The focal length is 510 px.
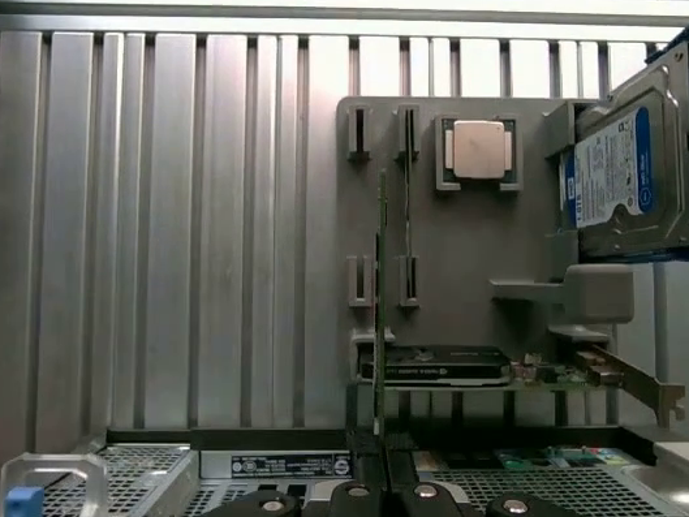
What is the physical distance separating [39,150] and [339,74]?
23.9 centimetres

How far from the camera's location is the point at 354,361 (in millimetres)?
342

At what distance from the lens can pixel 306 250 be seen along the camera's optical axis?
1.278ft

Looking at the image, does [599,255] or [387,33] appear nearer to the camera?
[599,255]

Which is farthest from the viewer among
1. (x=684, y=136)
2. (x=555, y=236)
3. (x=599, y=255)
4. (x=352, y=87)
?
(x=352, y=87)

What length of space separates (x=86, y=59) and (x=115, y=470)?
0.303 meters

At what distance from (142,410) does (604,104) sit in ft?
1.260

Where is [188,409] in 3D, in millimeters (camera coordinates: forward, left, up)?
(384, 116, -113)

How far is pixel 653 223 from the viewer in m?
0.269

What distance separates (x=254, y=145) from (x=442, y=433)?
0.259m

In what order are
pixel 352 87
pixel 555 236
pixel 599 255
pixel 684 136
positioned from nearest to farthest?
pixel 684 136 < pixel 599 255 < pixel 555 236 < pixel 352 87

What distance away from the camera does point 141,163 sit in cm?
39.5

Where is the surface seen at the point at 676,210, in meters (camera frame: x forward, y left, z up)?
(0.250, -0.166, 0.024)

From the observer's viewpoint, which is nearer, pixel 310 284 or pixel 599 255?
pixel 599 255

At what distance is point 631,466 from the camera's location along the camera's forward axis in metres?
0.331

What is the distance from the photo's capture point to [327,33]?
40.2 cm

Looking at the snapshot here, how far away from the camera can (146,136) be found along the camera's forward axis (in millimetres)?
397

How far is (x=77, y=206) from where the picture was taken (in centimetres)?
39.2

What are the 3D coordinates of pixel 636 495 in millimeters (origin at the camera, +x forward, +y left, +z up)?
(286, -166, -135)

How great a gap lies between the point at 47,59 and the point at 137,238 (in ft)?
0.529

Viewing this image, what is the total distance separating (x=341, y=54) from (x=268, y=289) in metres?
0.192

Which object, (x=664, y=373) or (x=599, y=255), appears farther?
(x=664, y=373)

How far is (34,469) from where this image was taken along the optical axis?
24.9 centimetres
